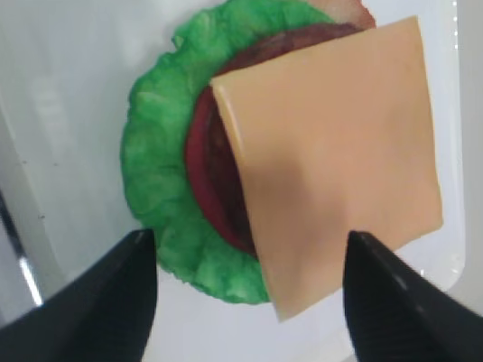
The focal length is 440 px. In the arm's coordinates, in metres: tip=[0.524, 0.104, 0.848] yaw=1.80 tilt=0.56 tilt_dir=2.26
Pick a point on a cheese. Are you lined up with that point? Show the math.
Cheese: pixel (329, 157)
Going straight down, the gripper lands at: (190, 209)
Gap right in the image ~ 0.040 m
Gap up in the image ~ 0.019 m
Image right, in the arm's axes = (cos(yaw), sin(yaw)) = (cos(1.80), sin(1.80)) = (-0.227, 0.974)
Image up, in the arm's axes = (-sin(yaw), cos(yaw)) = (-0.974, -0.227)
Move = gap right * image right + gap up * image up = 0.040 * (-0.227, 0.974) + 0.019 * (-0.974, -0.227) = (-0.028, 0.035) m
Goal = tip + move = (0.524, 0.104) + (-0.028, 0.035) = (0.496, 0.139) m
Length of the move = sqrt((-0.028)**2 + 0.035**2) = 0.045 m
Lined up (within 0.02 m)? 0.045 >= 0.02, so no
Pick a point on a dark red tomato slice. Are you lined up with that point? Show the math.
Dark red tomato slice: pixel (200, 157)
Going straight down, the gripper lands at: (190, 209)
Gap right in the image ~ 0.001 m
Gap up in the image ~ 0.019 m
Image right, in the arm's axes = (cos(yaw), sin(yaw)) = (cos(1.80), sin(1.80)) = (-0.227, 0.974)
Image up, in the arm's axes = (-sin(yaw), cos(yaw)) = (-0.974, -0.227)
Move = gap right * image right + gap up * image up = 0.001 * (-0.227, 0.974) + 0.019 * (-0.974, -0.227) = (-0.019, -0.003) m
Goal = tip + move = (0.524, 0.104) + (-0.019, -0.003) = (0.505, 0.101) m
Length of the move = sqrt((-0.019)**2 + (-0.003)**2) = 0.019 m
Lined up (within 0.02 m)? 0.019 < 0.02, so yes
